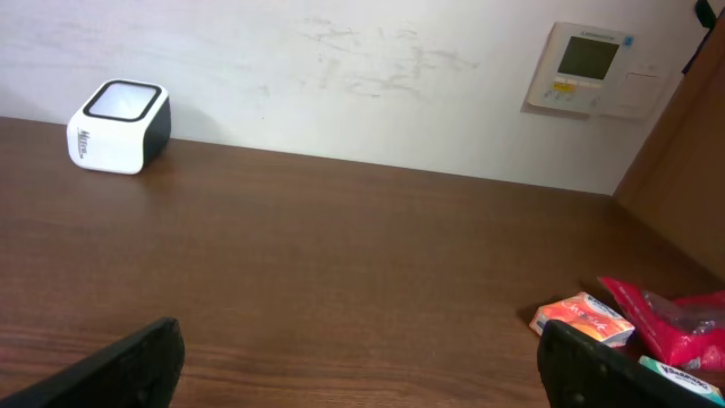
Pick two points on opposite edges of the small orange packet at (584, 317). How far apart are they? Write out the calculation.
True size ≈ 8.3 cm
Opposite edges: (538, 310), (632, 325)
Size in the image = √((632 - 538)² + (325 - 310)²) = 95 px
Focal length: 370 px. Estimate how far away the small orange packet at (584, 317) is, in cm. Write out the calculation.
Distance = focal length · true size / size in the image = 370 · 8.3 / 95 = 32.3 cm
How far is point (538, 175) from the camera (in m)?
0.672
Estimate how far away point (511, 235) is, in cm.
51.2
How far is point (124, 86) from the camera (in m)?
0.509
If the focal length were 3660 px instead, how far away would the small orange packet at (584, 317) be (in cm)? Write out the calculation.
Distance = focal length · true size / size in the image = 3660 · 8.3 / 95 = 319.8 cm
